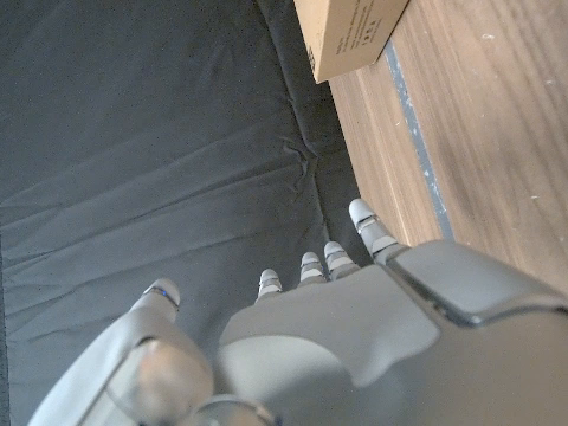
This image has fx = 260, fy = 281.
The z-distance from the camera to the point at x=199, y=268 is 53 cm.
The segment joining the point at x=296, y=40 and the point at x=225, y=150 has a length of 26 cm.
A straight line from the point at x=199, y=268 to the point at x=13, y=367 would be 46 cm long.
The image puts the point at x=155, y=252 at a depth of 54 cm.
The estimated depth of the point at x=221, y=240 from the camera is 53 cm.
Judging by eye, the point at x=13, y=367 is 53 cm from the camera.
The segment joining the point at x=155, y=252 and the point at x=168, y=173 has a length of 16 cm.
